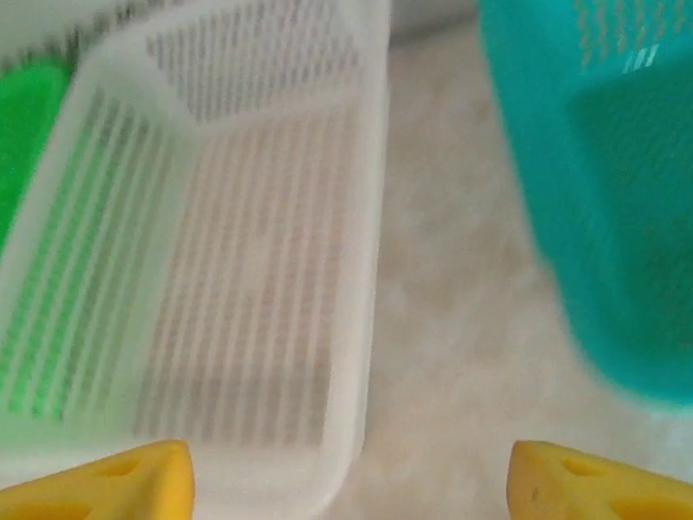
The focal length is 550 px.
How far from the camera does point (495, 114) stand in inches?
14.87

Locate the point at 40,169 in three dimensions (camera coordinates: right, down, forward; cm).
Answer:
(-21.9, -6.4, 38.8)

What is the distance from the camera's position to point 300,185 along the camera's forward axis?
41.5 centimetres

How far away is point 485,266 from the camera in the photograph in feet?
1.089

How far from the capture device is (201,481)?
0.345 m

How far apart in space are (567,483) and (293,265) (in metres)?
0.319

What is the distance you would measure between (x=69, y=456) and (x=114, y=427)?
0.047 metres

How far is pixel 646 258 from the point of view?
292mm

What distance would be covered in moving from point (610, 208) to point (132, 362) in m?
0.339

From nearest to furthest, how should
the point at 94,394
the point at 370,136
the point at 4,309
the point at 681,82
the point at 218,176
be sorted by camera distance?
the point at 370,136
the point at 681,82
the point at 4,309
the point at 94,394
the point at 218,176

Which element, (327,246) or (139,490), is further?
(327,246)

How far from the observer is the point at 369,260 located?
0.244 meters

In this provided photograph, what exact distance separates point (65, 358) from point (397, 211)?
9.77 inches

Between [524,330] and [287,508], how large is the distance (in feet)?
0.543

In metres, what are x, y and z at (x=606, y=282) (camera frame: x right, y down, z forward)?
(0.122, 0.010, 0.255)

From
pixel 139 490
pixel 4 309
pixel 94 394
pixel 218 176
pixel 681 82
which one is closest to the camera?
pixel 139 490

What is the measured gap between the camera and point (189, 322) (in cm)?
40.1

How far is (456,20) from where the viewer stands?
17.41 inches

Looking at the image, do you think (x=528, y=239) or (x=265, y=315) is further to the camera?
(x=265, y=315)

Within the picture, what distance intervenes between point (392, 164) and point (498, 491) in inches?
8.94

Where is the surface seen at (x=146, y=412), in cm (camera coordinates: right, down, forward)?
(-14.1, 10.7, 38.2)

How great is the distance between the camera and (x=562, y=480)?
7.4 centimetres

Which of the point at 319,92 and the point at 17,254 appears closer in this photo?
the point at 17,254
